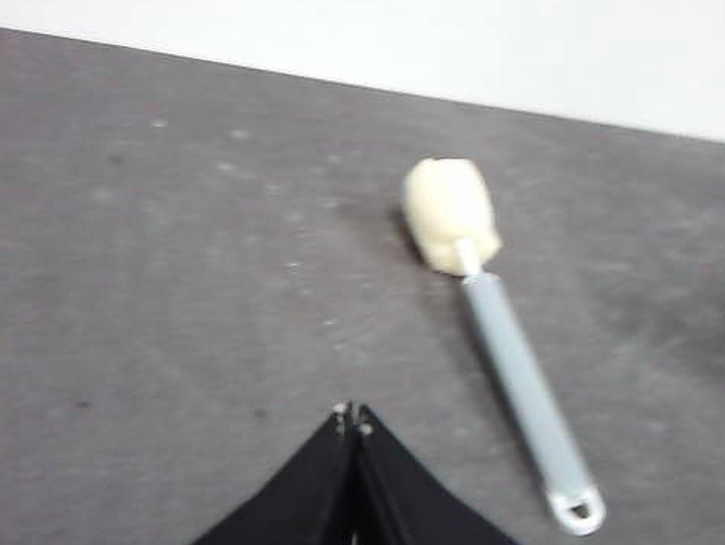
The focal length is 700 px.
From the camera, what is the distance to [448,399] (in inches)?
13.77

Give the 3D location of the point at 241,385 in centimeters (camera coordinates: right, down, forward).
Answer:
(-5.6, 5.2, 32.0)

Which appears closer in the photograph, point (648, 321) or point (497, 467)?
point (497, 467)

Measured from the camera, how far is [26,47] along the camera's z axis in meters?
0.644

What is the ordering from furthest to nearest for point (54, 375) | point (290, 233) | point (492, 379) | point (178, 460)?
point (290, 233)
point (492, 379)
point (54, 375)
point (178, 460)

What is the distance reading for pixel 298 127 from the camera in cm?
63.8

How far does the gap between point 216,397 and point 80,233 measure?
151 millimetres

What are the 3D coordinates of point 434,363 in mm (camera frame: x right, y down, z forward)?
(38, 49, 372)

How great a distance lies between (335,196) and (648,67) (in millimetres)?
537

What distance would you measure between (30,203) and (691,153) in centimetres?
78.5

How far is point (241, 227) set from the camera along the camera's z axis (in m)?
0.451

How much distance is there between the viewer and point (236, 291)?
38.7 centimetres

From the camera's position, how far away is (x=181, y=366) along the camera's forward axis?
1.055 ft

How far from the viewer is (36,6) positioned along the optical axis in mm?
666

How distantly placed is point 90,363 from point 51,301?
50 mm

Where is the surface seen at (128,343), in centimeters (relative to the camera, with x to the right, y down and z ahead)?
(-11.0, 3.3, 32.7)

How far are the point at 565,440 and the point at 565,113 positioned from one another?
2.099 ft

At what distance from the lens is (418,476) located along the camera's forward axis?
101 millimetres

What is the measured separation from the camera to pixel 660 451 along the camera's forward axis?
0.354m

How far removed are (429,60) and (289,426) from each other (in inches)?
23.09

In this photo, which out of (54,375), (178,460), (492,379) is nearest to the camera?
(178,460)

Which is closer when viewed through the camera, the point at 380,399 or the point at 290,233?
the point at 380,399

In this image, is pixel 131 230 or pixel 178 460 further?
pixel 131 230
